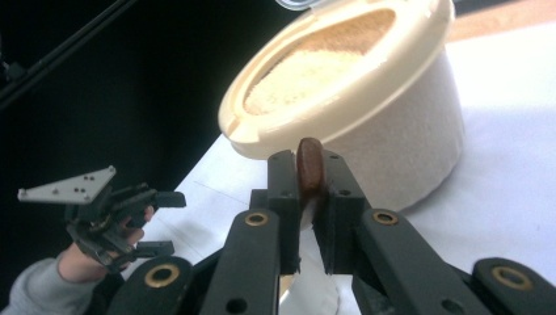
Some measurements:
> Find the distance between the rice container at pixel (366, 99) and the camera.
16.3 centimeters
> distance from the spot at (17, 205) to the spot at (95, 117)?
36.9 centimeters
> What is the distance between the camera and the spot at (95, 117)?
102.4 centimeters
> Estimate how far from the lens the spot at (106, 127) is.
105.3 centimeters
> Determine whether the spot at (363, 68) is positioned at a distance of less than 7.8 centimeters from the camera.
no
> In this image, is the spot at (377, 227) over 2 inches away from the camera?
yes
